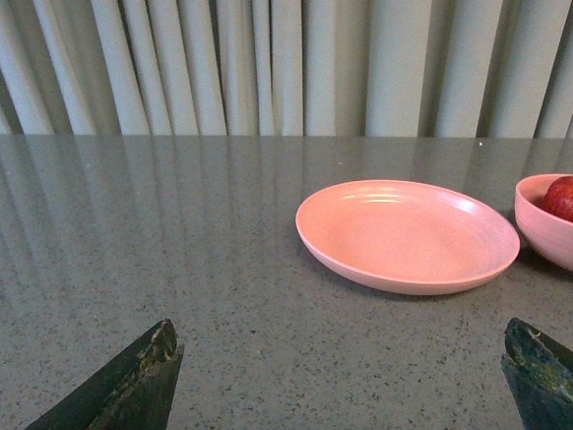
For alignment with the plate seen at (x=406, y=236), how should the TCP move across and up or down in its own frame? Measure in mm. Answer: right 95, down 115
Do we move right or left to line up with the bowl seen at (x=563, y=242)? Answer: right
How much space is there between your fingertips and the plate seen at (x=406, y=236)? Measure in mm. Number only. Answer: 292
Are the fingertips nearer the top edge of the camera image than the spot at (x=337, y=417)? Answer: yes
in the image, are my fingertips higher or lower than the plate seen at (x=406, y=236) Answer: lower
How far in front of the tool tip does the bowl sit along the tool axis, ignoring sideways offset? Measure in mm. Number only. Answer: 180
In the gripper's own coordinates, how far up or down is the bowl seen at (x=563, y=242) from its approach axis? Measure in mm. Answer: down 80
